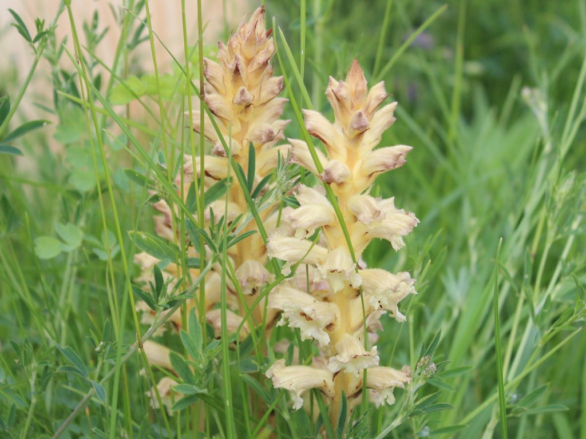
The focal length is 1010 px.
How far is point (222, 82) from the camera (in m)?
0.391
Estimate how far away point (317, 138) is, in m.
0.362
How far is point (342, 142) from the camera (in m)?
0.364
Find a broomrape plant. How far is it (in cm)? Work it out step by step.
Location: (331, 253)
Edges: (334, 420), (355, 60)
Size in pixels = √((355 - 334)² + (420 - 60)²) = 361 px
Actual size ≈ 13.1 cm
Distance = focal length · actual size / size in pixels = 1010 · 13.1 / 361 = 36.7 cm
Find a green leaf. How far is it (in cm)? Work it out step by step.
Location: (250, 167)
Edges: (249, 192), (252, 142)
Size in pixels = √((252 - 249)² + (192 - 142)²) = 50 px
Actual size ≈ 1.9 cm
Distance = focal length · actual size / size in pixels = 1010 · 1.9 / 50 = 38.4 cm
